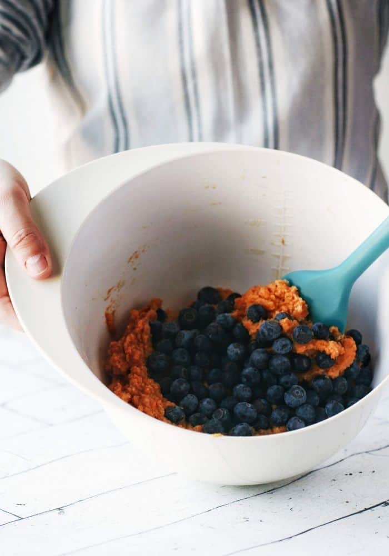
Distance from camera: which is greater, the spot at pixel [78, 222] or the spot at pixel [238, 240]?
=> The spot at pixel [238, 240].
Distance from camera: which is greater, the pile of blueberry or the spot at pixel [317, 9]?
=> The spot at pixel [317, 9].
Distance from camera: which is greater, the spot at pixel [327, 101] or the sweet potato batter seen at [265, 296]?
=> The spot at pixel [327, 101].
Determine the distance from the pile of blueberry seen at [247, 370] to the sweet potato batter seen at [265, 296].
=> 5.2 cm.
